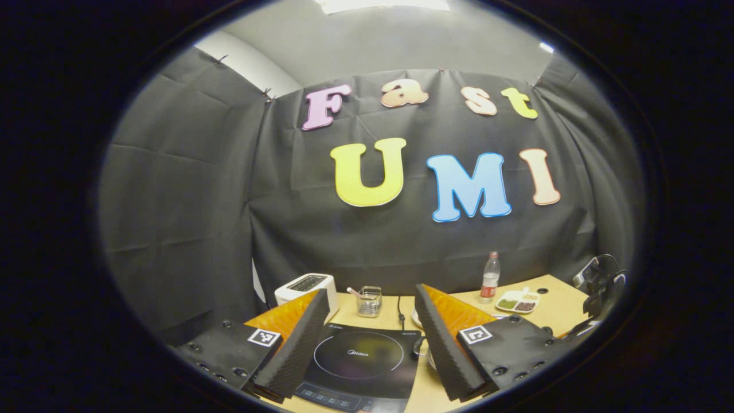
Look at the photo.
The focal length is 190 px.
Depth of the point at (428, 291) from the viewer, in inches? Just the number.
5.1

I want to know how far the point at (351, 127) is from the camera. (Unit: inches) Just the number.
33.7

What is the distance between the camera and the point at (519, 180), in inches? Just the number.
25.4

